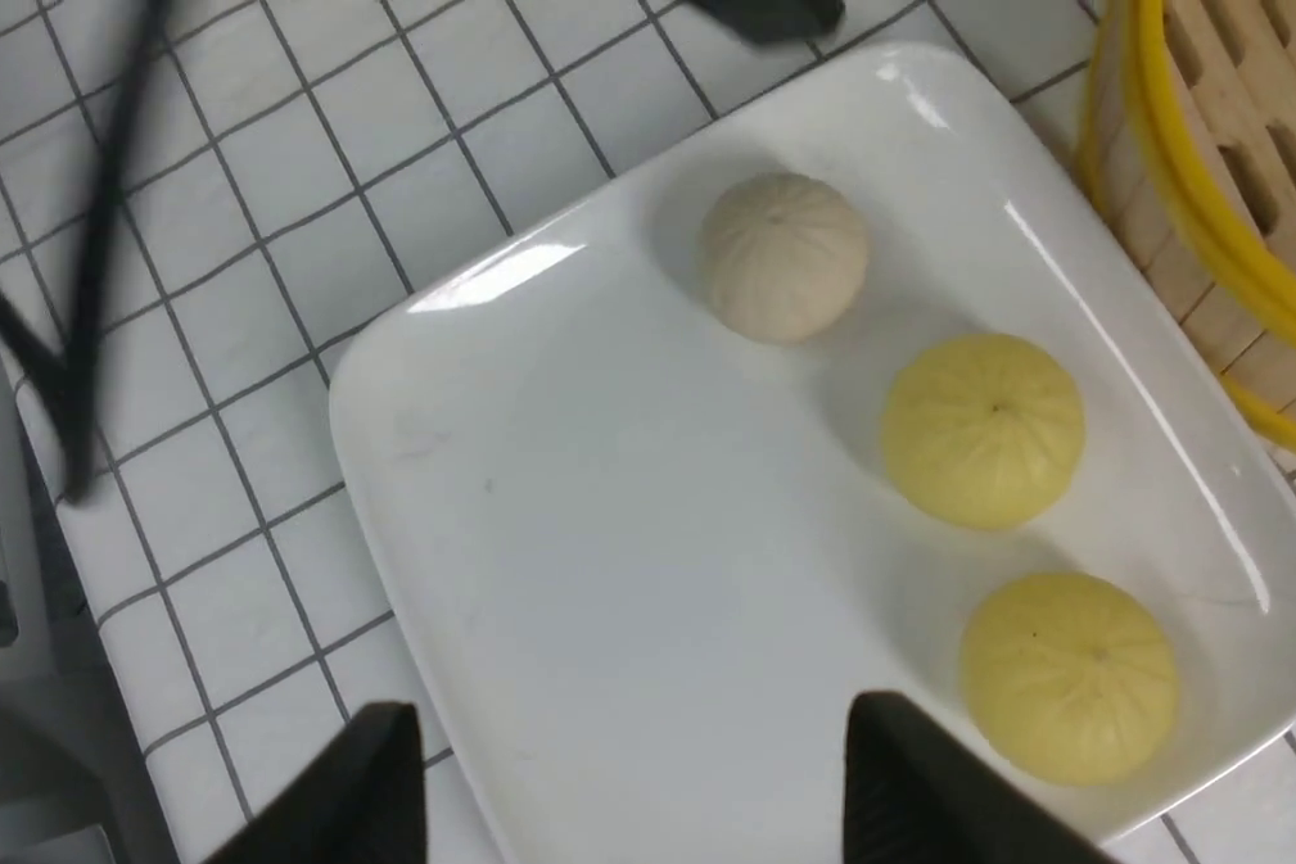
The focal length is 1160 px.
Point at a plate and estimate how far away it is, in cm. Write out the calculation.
Pixel: (635, 577)
Edge pixels: (452, 745), (1181, 332)
Size in the image = sqrt((1181 - 452)**2 + (745 - 332)**2) = 838 px
True size ~ 24.6 cm
Distance from the camera = focal length * true size / size in the image = 1160 * 24.6 / 838 = 34.1 cm
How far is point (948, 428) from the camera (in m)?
0.322
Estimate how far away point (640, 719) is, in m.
0.358
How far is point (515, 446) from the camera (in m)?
0.388
